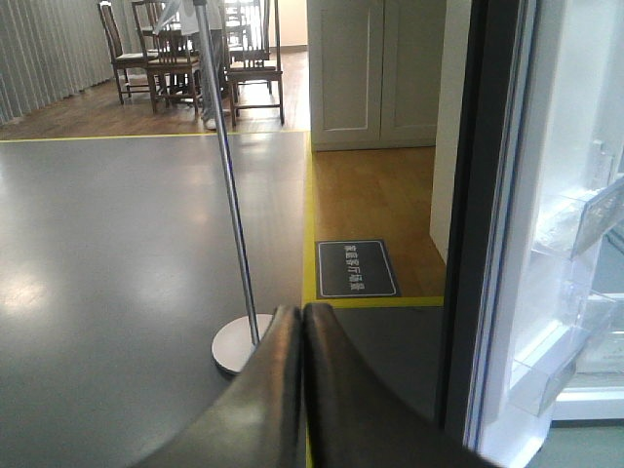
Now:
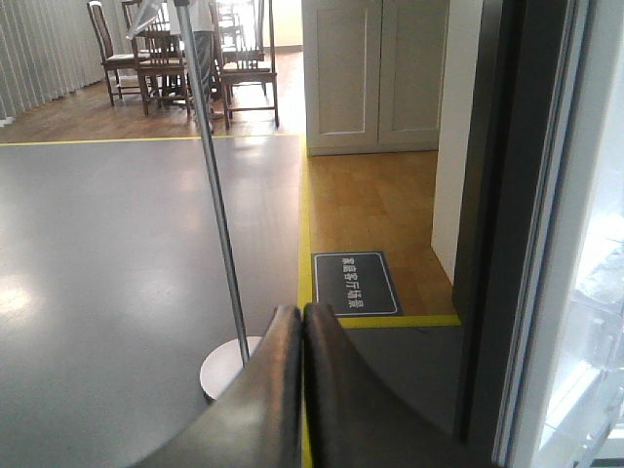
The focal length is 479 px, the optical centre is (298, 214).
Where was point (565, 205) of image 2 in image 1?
[522, 168]
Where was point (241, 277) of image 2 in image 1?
[248, 262]
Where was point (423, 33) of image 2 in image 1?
[424, 33]
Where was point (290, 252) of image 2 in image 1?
[294, 240]
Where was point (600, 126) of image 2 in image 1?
[548, 102]
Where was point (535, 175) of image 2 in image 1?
[499, 144]
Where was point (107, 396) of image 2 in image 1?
[126, 366]
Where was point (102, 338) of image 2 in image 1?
[120, 316]
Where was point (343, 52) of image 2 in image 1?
[347, 50]
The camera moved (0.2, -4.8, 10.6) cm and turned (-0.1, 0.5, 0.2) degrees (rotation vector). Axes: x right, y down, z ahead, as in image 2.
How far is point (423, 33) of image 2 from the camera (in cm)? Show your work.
Same point in image 1: (424, 33)
Lens distortion: small
With the camera's turn undone = (424, 33) rotated by (0.1, -0.5, -0.2) degrees = (419, 32)
Parallax in x = 419 - 423 = -4 px, too small to triangulate
Estimated depth ≈ 288.6 cm
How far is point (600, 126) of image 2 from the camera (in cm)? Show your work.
Same point in image 1: (548, 102)
Lens distortion: small
With the camera's turn undone = (548, 102) rotated by (0.1, -0.5, -0.2) degrees = (542, 101)
Parallax in x = 542 - 600 = -58 px
Pixels from centre = 542 - 298 = 244 px
Depth = (focal length * move right - pixels from centre * move ahead) / parallax = (479 * 0.2 - 244 * 10.6) / (-58) = (95.8 - 2586.4) / (-58) = -2490.6 / (-58) = 42.9 cm
